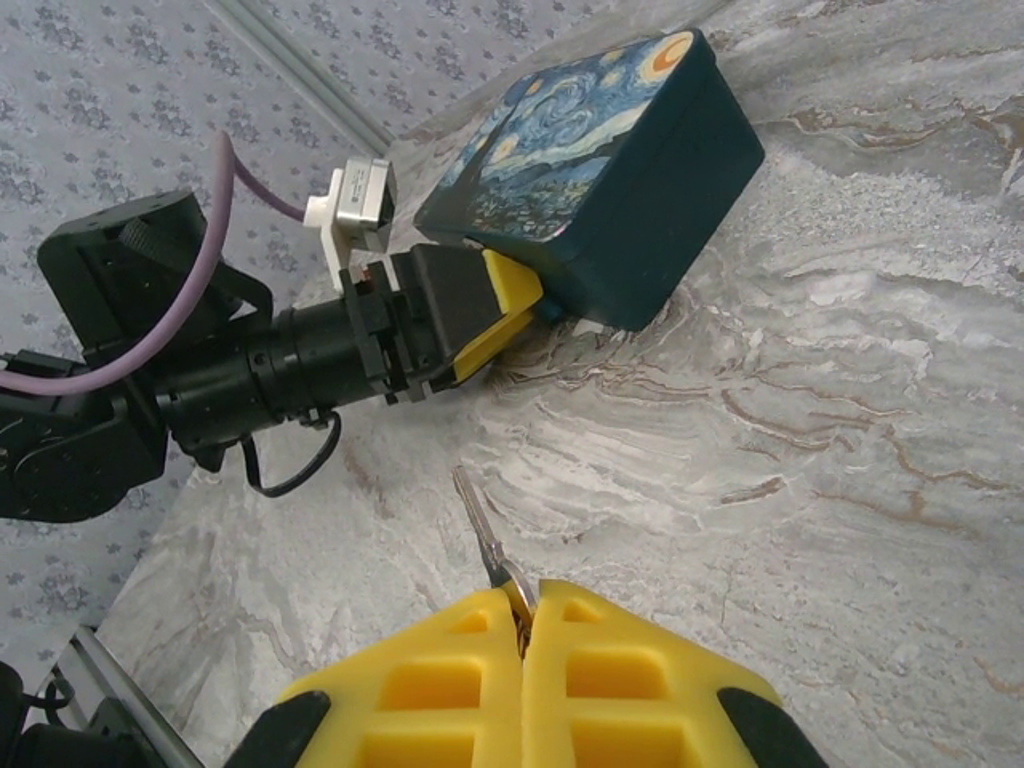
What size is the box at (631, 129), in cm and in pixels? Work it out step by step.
True size ~ 12.9 cm
Edge pixels: (533, 268), (700, 33)
Size in pixels = sqrt((700 - 533)**2 + (268 - 33)**2) = 288 px
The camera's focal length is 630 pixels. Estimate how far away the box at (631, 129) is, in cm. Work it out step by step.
Depth = focal length * true size / size in pixels = 630 * 12.9 / 288 = 28.2 cm
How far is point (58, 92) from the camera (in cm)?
68.1
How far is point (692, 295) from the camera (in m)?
0.306
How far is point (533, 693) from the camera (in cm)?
6.3
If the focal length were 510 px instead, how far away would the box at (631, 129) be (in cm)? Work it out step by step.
Depth = focal length * true size / size in pixels = 510 * 12.9 / 288 = 22.8 cm
